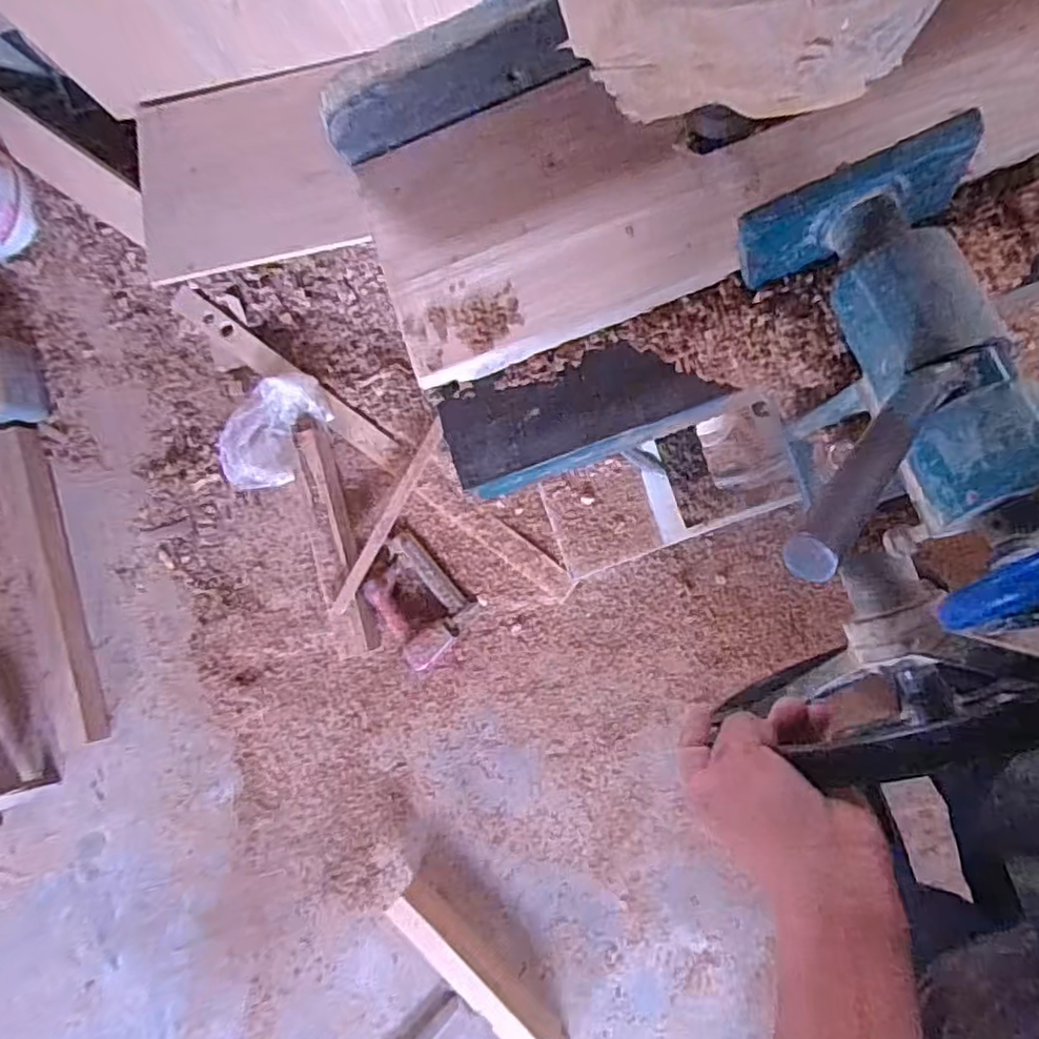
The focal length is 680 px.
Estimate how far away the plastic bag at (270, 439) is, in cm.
135.8
